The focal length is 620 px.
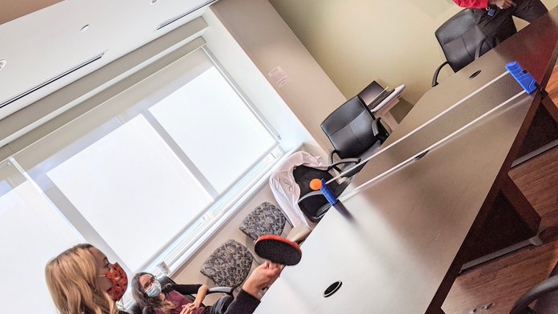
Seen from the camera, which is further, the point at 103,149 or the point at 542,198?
the point at 542,198

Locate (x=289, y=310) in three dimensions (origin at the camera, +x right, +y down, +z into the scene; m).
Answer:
(0.04, 0.54, 2.19)

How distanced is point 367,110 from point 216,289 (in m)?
0.89

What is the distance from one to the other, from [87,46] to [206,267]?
2.96ft

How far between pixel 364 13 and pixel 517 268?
125cm

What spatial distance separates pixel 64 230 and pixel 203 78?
751 mm

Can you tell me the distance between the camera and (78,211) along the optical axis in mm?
2030

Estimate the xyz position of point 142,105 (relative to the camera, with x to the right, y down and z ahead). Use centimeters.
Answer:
(-50, -19, 230)

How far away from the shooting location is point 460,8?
242 cm

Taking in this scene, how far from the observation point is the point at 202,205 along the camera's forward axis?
231cm

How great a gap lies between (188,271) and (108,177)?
1.39 feet

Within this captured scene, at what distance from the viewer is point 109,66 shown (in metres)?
2.31

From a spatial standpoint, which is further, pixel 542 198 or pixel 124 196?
pixel 542 198

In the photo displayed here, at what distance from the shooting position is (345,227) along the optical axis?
8.27 feet

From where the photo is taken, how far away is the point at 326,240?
8.25 feet

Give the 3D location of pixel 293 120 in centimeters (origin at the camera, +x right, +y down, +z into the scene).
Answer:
(5, -14, 229)

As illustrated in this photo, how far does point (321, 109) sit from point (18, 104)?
1007 mm

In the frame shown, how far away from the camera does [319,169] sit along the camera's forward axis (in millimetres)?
2493

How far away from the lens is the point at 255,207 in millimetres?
2356

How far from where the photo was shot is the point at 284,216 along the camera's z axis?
2520 millimetres
